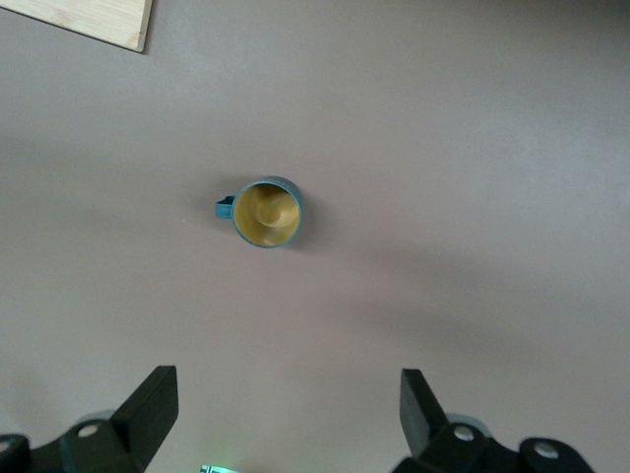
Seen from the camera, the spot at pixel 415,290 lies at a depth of 22 in.
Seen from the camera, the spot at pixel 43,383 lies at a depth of 24 in.
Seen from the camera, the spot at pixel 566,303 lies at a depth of 23 in.
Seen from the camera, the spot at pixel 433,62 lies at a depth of 19 in.
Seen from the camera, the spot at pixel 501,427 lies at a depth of 25 in.
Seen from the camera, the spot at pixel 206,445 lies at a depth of 25 in.
